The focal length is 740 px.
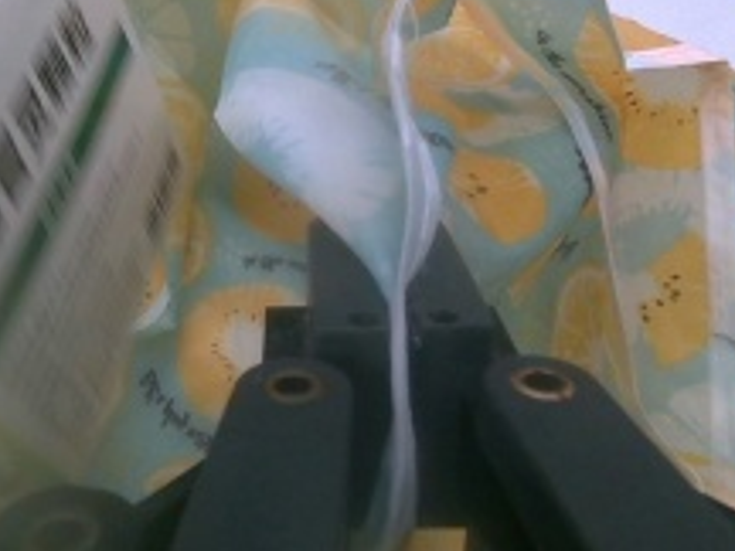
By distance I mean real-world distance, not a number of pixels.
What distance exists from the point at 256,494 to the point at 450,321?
3.5 cm

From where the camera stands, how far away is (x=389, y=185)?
0.340ft

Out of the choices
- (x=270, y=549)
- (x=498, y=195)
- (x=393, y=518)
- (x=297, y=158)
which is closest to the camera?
(x=270, y=549)

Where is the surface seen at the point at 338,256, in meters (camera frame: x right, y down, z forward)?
(-0.004, -0.003, 0.097)

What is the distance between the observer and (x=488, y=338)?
0.083 metres

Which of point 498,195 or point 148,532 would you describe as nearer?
point 148,532

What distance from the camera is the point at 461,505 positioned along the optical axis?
0.082 metres

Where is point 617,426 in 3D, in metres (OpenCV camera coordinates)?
(0.022, 0.013, 0.069)

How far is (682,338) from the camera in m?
0.154

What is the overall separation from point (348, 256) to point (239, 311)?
0.424 feet

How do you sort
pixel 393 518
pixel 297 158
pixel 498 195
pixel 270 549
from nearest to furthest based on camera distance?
pixel 270 549, pixel 393 518, pixel 297 158, pixel 498 195

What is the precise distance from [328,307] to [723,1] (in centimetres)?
28.1

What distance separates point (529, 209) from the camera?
0.165 metres

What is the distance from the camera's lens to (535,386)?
0.249 ft

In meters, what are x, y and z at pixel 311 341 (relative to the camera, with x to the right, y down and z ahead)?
(-0.006, 0.007, 0.084)

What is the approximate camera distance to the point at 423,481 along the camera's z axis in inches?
3.26

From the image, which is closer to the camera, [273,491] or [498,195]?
[273,491]

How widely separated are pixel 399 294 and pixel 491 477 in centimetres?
2.3

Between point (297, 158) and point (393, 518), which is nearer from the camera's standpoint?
point (393, 518)

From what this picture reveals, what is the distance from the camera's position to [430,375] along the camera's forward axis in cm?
8.3

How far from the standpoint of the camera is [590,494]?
60mm

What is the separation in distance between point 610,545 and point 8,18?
0.089m

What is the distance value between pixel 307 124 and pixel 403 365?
47 millimetres
